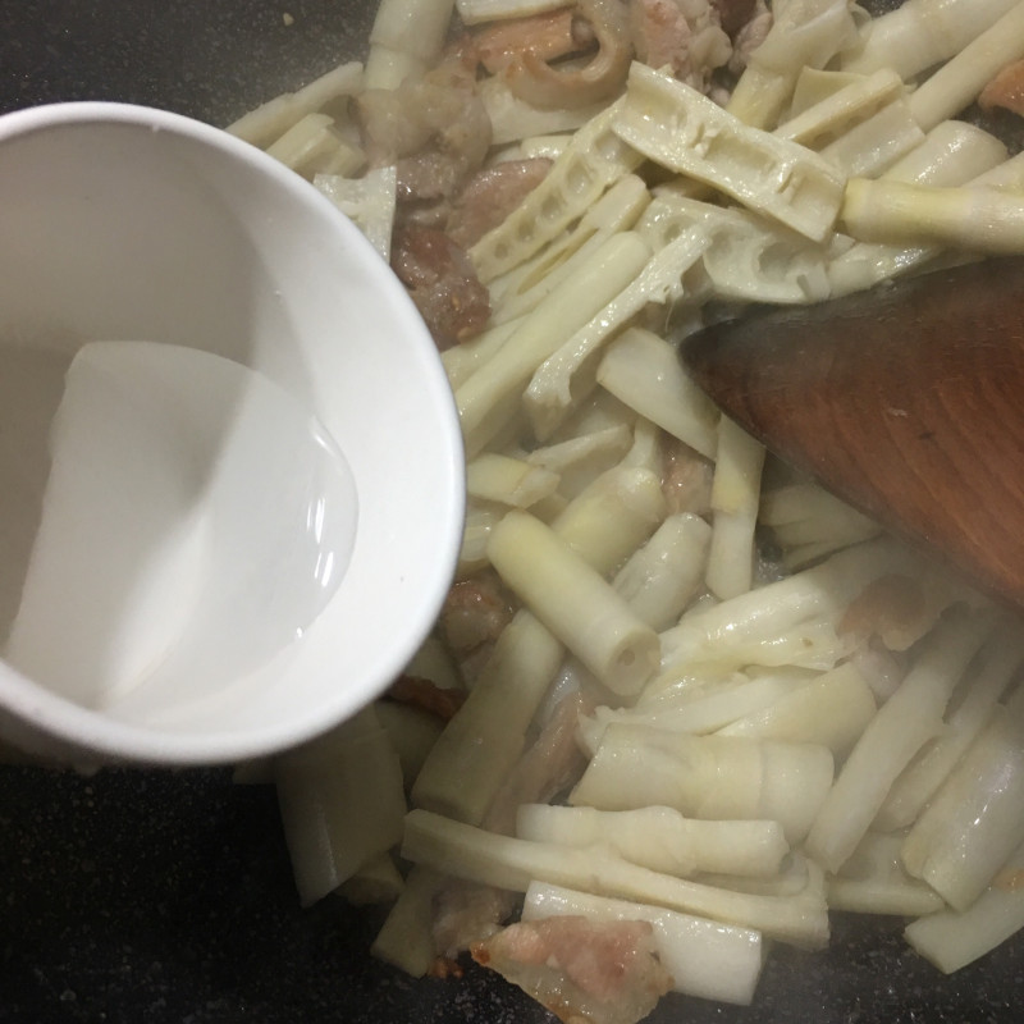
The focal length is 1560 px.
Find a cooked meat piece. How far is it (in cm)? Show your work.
Pixel: (542, 767)
Endpoints: (496, 831), (589, 702)
Span in the image = √((589 - 496)² + (831 - 702)²) = 159 px
Physical span ≈ 2.2 cm
Distance from the camera = focal length × physical span / span in the image = 1560 × 2.2 / 159 = 21.6 cm
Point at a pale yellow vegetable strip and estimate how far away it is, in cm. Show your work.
Pixel: (606, 880)
Endpoints: (406, 837), (824, 922)
Span in the image = √((824 - 406)² + (922 - 837)²) = 427 px
Physical span ≈ 5.7 cm
Distance from the camera = focal length × physical span / span in the image = 1560 × 5.7 / 427 = 20.8 cm
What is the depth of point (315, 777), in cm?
21.3
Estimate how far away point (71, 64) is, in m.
0.223
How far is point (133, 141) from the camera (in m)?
0.162
